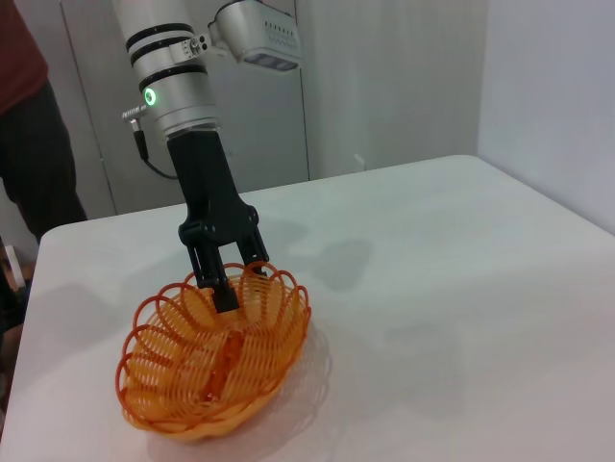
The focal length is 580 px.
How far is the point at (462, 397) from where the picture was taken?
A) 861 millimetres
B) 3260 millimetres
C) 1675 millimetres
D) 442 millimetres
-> D)
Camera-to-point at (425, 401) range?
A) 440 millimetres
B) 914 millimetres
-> A)
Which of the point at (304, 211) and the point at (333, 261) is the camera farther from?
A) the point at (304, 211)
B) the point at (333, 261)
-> A)
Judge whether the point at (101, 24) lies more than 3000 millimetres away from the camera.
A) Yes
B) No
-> B)
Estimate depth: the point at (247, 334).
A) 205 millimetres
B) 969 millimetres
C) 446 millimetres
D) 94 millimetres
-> C)
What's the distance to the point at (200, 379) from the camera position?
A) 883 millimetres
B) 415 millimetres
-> B)
